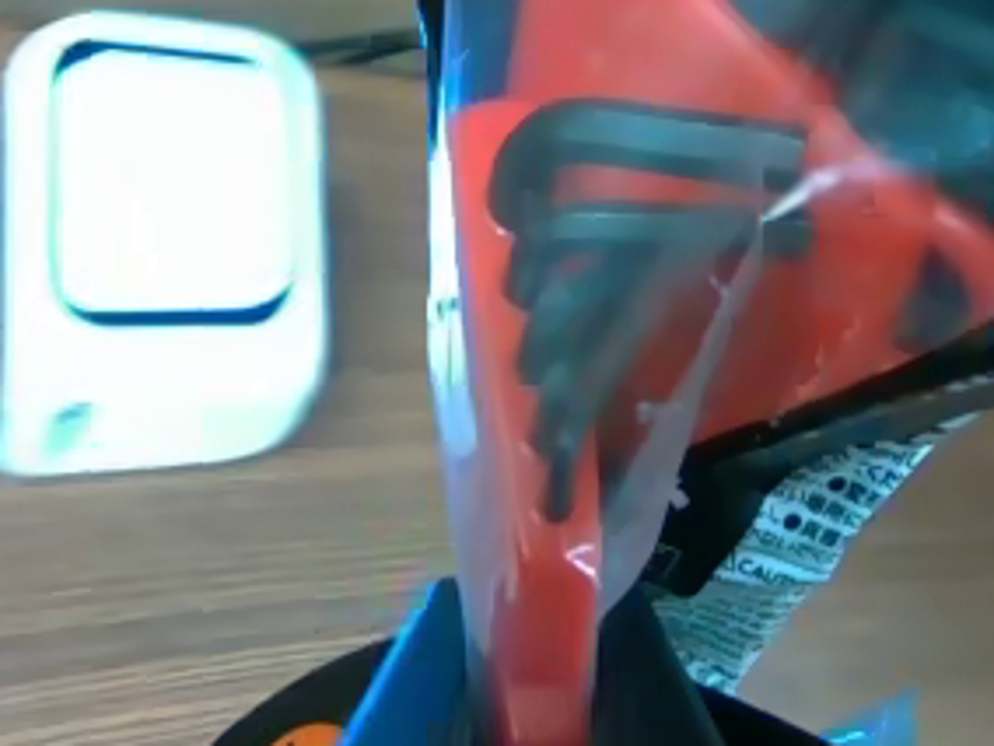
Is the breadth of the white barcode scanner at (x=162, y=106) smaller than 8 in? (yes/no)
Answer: yes
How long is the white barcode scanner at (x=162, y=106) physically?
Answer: 14.1 cm
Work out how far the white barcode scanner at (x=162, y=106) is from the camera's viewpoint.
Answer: 33.8 cm
